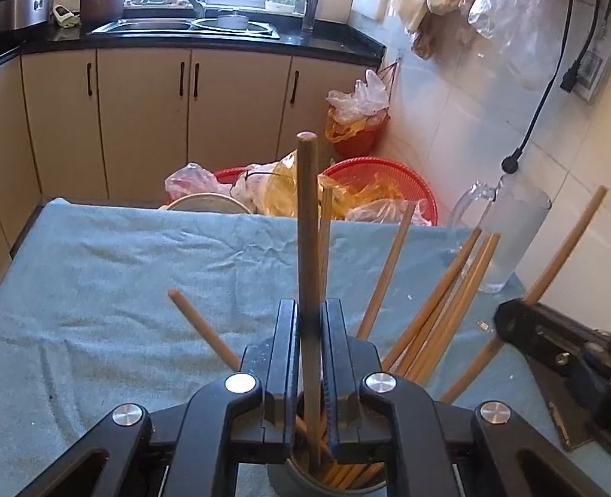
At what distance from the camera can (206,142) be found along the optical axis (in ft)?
4.449

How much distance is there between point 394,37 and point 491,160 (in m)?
0.692

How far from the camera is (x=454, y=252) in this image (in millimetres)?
519

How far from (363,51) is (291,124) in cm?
40.7

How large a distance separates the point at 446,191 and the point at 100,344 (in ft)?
2.723

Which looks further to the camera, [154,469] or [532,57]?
[532,57]

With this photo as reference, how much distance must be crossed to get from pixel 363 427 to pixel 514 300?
0.335 ft

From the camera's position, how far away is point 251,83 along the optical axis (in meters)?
1.227

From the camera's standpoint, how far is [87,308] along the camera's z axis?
0.331 m

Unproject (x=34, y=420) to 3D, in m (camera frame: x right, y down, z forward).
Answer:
(-0.232, 0.155, 0.228)

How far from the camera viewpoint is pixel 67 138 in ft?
4.008

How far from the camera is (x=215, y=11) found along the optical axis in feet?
4.467

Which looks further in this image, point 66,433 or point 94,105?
point 94,105

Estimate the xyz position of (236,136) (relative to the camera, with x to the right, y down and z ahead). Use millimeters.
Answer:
(-268, -428, 1362)

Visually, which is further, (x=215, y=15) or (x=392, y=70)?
(x=215, y=15)

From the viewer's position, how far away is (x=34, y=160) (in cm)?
124.3

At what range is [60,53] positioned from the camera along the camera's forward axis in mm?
987

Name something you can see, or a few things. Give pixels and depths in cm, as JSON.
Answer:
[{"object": "blue towel", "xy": [86, 295], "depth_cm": 34.2}, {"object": "gray cup", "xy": [313, 490], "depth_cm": 18.4}]
